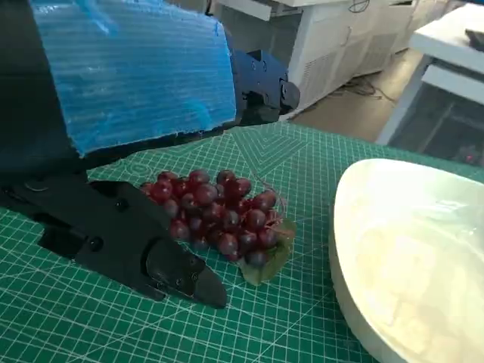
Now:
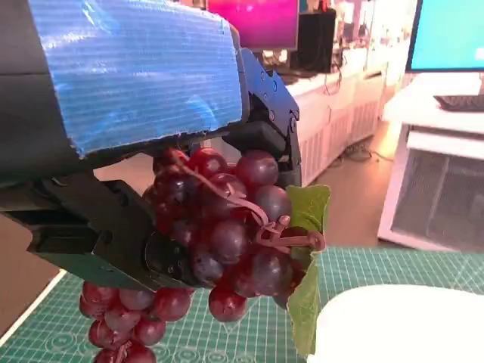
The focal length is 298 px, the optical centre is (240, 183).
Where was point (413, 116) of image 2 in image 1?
[440, 48]
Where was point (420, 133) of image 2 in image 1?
[440, 68]
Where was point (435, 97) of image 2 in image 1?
[467, 31]
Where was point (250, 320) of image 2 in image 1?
[276, 178]
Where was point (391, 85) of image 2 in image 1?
[416, 19]
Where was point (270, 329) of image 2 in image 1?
[293, 187]
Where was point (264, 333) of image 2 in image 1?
[288, 189]
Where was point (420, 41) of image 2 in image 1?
out of view
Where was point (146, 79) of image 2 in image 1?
moved
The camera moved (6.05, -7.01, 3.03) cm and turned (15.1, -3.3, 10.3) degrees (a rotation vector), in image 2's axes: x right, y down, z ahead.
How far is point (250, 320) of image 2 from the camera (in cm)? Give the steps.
Same point in image 1: (276, 178)
Lens distortion: small
Corrected for the turn = (276, 178) rotated by (-15.1, 3.3, -10.3) degrees = (301, 250)
Parallax in y = 250 − 320 = -70 px
Pixels from centre = 250 − 183 = 67 px
Depth = (focal length × move down − pixels from centre × move ahead) / parallax = (298 × (-7.01) − 67 × 3.03) / (-70) = (-2088.98 − 203.01) / (-70) = -2291.99 / (-70) = 32.7 cm
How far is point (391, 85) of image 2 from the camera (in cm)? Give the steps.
Same point in image 1: (416, 19)
Lens distortion: small
Corrected for the turn = (416, 19) rotated by (-15.1, 3.3, -10.3) degrees = (395, 80)
Parallax in y = 80 − 85 = -5 px, too small to triangulate
Depth ≈ 275.2 cm
